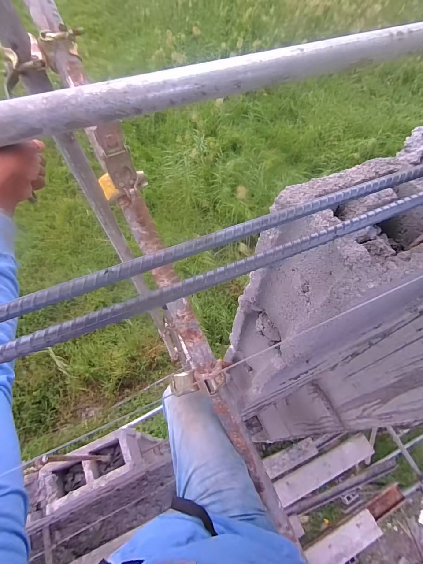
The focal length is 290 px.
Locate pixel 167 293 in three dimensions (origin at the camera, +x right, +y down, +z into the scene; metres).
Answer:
(-0.026, 0.007, 0.170)

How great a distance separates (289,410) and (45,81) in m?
2.14

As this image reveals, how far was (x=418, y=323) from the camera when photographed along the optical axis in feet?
2.62

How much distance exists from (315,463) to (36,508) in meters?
1.23

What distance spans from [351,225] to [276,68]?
383 mm

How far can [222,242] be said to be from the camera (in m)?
0.19

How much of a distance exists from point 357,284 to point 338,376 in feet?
4.04

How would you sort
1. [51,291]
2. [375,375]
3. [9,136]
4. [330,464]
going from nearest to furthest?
[51,291], [9,136], [375,375], [330,464]

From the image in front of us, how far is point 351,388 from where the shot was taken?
1230mm

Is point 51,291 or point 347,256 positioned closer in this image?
point 51,291

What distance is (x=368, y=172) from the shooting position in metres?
0.29

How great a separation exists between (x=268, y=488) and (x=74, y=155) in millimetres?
941

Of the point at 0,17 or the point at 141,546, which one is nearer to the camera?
the point at 0,17

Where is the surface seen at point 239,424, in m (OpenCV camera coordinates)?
(0.063, 0.326, 0.663)

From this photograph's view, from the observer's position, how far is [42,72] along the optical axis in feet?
1.77

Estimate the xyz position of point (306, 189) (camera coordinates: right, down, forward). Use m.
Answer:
(0.090, -0.088, 0.274)

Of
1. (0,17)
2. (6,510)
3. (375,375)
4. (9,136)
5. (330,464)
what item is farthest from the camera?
(330,464)

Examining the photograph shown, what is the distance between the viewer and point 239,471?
0.62 metres

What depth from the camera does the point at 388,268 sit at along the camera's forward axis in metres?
0.23

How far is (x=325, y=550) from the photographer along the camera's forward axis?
129.4 cm

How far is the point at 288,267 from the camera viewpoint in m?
0.33

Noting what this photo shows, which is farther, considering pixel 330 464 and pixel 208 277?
pixel 330 464

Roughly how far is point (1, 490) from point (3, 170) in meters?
0.36
